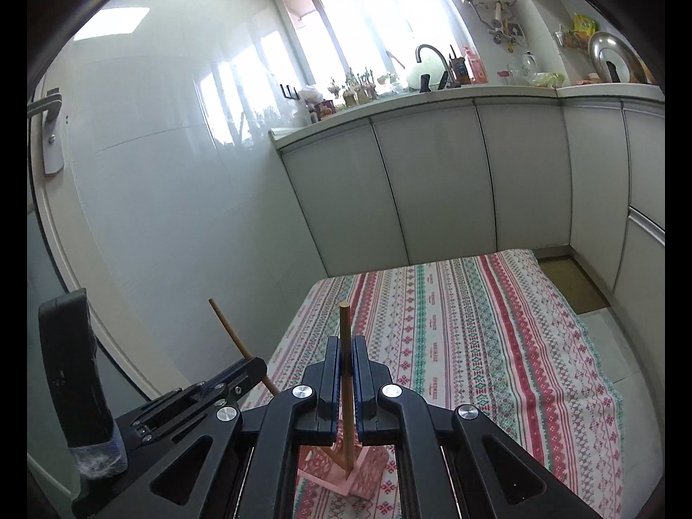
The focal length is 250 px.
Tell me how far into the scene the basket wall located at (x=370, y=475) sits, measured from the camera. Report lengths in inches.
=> Around 8.0 inches.
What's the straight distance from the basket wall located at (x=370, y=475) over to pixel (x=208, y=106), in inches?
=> Around 37.4 inches.
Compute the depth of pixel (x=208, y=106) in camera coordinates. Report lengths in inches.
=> Around 21.1 inches.
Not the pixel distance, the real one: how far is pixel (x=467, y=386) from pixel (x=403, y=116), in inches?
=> Around 34.0 inches.
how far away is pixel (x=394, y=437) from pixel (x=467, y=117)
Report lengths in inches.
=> Around 38.3 inches.
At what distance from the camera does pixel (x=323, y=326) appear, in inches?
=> Around 20.6 inches.
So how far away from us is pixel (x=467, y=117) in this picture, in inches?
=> Around 26.3 inches.
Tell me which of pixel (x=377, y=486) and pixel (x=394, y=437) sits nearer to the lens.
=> Pixel (x=394, y=437).
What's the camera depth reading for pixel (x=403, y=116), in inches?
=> Around 28.9 inches.
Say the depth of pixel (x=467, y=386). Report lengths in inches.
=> Around 11.7 inches.
